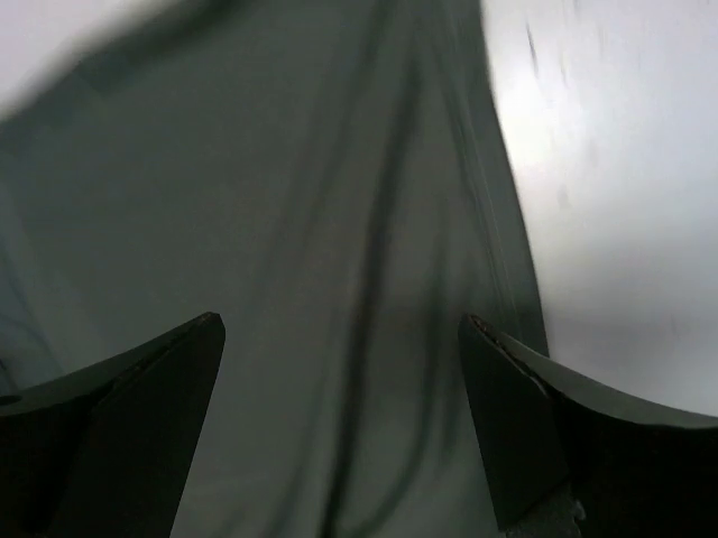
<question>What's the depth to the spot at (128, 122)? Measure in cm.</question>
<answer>around 30.3 centimetres</answer>
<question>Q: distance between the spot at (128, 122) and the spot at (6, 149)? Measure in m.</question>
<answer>around 0.148 metres</answer>
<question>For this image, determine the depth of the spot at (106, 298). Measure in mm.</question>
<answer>around 346 millimetres</answer>
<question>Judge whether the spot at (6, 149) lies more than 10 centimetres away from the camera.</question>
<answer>yes</answer>
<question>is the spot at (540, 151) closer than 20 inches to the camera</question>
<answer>yes</answer>
